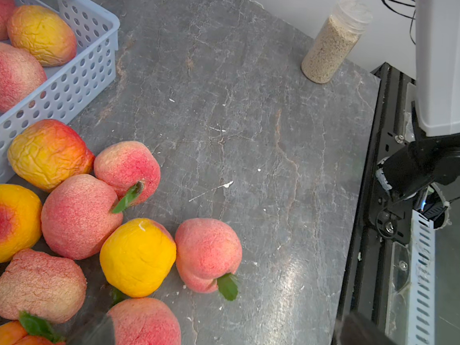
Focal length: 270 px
Input: If this image were projected onto a thin screen and watched from behind the screen, would the pink peach located at column 209, row 251 appear to the right or left of the orange-pink peach located at column 39, row 286?
Output: Left.
Input: If a line-scan sensor read this frame column by column starting from the left edge, which would it capture first, the pink peach located at column 209, row 251 or the red peach located at column 79, row 221?
Output: The red peach.
